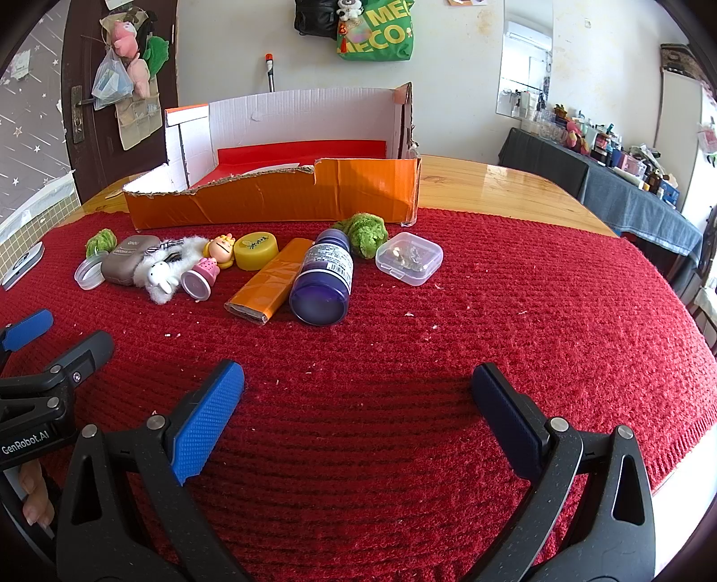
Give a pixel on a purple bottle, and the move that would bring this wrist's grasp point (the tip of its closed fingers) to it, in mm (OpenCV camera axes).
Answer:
(323,278), offset (-17, -45, -1)

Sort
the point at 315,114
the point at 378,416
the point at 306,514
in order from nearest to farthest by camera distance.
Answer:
the point at 306,514, the point at 378,416, the point at 315,114

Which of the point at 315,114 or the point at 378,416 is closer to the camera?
the point at 378,416

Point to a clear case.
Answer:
(409, 257)

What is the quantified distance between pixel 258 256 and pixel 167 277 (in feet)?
0.21

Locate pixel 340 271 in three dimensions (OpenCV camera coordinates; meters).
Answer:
(-0.008, -0.013, 0.136)

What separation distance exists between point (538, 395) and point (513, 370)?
2.0 cm

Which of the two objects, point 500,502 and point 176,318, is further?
point 176,318

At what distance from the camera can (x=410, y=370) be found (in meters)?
0.12

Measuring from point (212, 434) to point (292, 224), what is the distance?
17.6 cm

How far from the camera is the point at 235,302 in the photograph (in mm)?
135

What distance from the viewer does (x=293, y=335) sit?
13.3cm

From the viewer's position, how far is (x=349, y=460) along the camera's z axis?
3.49 inches

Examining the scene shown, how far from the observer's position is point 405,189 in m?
0.20

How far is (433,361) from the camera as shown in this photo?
12.4cm

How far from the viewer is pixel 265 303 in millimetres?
135

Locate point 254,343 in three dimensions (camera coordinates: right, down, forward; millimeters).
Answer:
(-51, 22, 127)

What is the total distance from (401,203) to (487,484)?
193 mm

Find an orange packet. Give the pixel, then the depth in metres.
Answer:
(268, 281), 0.147 metres

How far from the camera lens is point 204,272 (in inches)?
5.68
